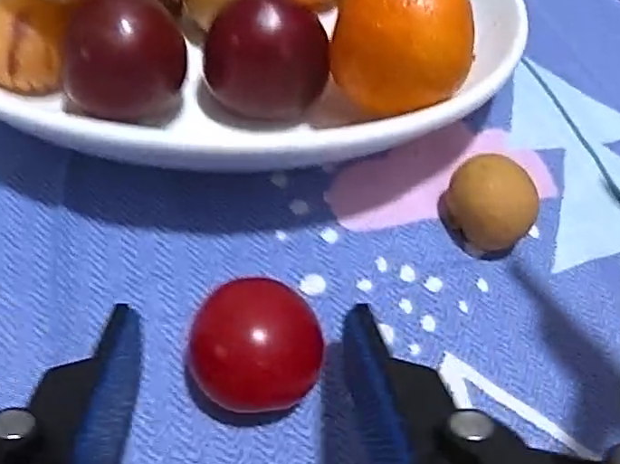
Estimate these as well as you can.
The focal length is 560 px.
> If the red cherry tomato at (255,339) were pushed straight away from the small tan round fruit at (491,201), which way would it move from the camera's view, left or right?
left
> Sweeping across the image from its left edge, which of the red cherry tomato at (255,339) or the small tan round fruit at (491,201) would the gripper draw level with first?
the red cherry tomato
